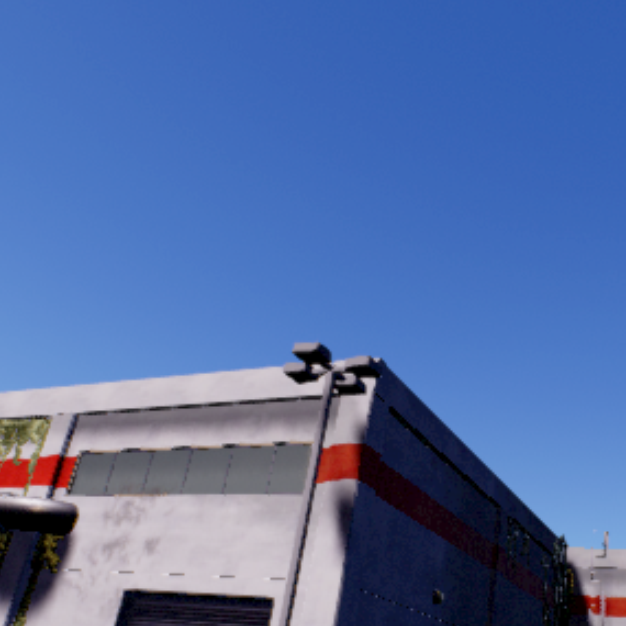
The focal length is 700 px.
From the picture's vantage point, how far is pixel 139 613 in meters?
19.6

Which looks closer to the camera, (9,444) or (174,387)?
(174,387)

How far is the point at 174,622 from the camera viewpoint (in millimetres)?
18836

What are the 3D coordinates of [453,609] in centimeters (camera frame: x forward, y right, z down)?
(2179, 461, 1000)

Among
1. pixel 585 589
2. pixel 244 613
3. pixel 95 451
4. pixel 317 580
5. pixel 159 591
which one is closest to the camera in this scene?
pixel 317 580

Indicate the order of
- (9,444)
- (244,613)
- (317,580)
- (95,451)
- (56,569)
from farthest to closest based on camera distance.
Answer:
(9,444) > (95,451) > (56,569) > (244,613) > (317,580)

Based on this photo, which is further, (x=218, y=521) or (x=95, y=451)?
(x=95, y=451)

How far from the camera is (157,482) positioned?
21.6 meters

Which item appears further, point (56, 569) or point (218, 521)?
point (56, 569)

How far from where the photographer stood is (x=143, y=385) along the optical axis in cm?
2351

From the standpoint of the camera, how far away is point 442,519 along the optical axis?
21.9m

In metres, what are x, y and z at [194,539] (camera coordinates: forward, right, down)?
(19.57, -3.18, 6.39)

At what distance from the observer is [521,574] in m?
28.1

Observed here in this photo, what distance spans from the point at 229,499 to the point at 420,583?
6183 millimetres

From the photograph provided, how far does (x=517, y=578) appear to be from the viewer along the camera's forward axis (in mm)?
27560

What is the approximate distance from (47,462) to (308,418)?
955 centimetres

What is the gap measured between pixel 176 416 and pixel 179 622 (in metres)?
6.23

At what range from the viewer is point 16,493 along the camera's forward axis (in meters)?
24.5

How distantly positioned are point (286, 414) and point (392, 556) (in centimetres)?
499

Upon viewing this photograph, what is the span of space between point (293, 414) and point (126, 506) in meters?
5.91

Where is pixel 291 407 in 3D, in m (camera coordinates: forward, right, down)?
(20.18, -0.53, 2.85)

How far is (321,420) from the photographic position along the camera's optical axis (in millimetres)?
16904

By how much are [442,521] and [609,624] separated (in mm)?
16511
